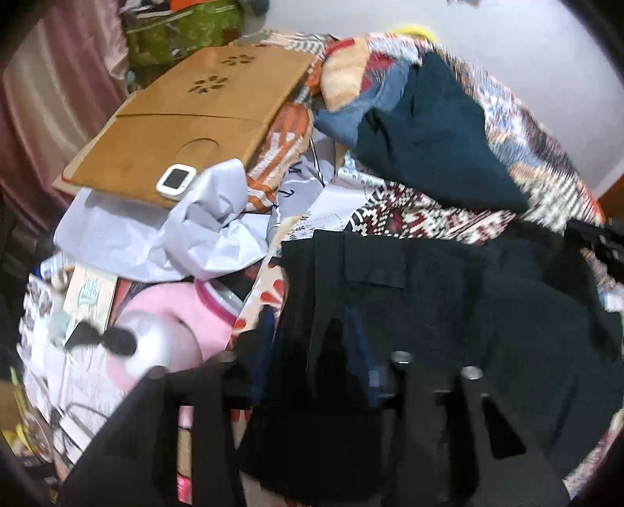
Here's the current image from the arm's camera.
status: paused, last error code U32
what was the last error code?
the last error code was U32.
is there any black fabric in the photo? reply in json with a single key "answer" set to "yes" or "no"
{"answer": "yes"}
The pink plush at x=174, y=331 is how far from the camera? In cm, please. Reply in plain English.
In this image, the depth of the pink plush at x=174, y=331 is roughly 20.3 cm.
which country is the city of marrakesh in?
morocco
How far away from the viewer does the spot at x=188, y=196 sit? In cm, please. Reply in plain English.
The estimated depth of the spot at x=188, y=196 from the camera is 20.4 cm.
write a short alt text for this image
a gripper over a messy pile of clothes, patterned fabric and odds and ends.
Who is nearer to the camera, the black pants at x=449, y=304 or the spot at x=244, y=104? Reply in plain English.
Weighing the black pants at x=449, y=304 against the spot at x=244, y=104 for camera distance, the nearer is the black pants at x=449, y=304.
How far does the camera sit from the point at x=195, y=117? In cm, please. Reply in plain English.
From the viewpoint of this photo, the point at x=195, y=117 is 29.9 cm away.
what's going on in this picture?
a dark gripper reaches over a cluttered surface with black clothing on patterned fabric, next to a brown flat item with paw-like prints, some crumpled white material and a pink and white object.
